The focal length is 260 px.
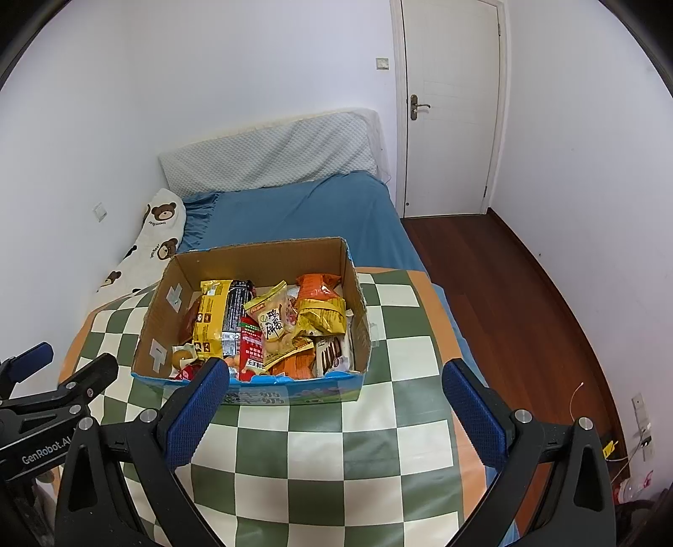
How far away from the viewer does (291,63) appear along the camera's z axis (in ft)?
3.81

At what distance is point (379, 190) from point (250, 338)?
131.9 centimetres

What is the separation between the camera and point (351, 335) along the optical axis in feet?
1.34

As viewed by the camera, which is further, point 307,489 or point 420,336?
point 420,336

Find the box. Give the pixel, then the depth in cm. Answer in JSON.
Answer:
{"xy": [358, 294], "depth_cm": 38.6}

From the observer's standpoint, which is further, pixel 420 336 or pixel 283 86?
pixel 283 86

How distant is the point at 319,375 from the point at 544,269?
193.6 cm

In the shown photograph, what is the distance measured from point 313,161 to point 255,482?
5.653 ft

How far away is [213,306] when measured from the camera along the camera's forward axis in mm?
434

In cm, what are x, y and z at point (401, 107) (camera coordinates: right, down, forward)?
(44.1, -119.5, 142.7)

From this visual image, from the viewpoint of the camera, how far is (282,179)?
1.67 metres

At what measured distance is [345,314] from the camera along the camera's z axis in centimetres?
40.4

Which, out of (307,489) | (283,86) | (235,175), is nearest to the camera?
(307,489)

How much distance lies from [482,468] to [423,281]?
0.41 metres

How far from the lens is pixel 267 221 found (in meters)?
1.35

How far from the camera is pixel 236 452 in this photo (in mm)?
313

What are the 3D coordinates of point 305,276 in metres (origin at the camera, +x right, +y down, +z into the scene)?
(-0.056, -0.014, 0.474)

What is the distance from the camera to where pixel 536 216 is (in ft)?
4.77
